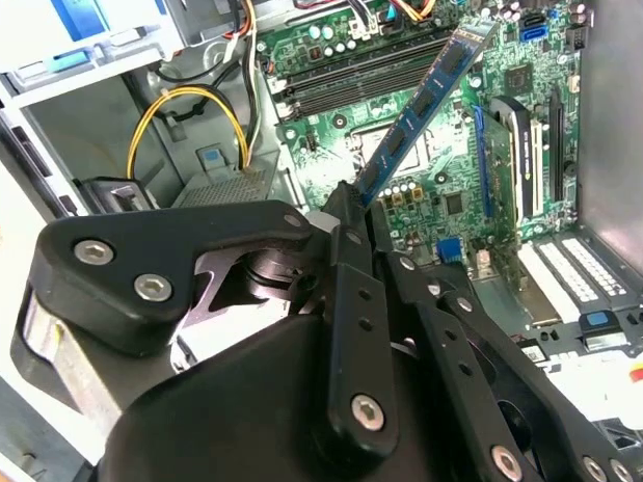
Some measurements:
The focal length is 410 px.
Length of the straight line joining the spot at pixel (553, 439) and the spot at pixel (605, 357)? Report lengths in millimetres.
250 mm or so.

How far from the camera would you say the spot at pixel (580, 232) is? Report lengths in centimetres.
Roughly 39.0 cm.

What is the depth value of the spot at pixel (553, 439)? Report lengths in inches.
3.4 in.

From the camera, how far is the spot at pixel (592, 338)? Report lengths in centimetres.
That's 28.9 cm.

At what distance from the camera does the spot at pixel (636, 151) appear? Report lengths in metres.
0.283 m, roughly.

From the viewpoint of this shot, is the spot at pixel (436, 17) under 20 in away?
Yes

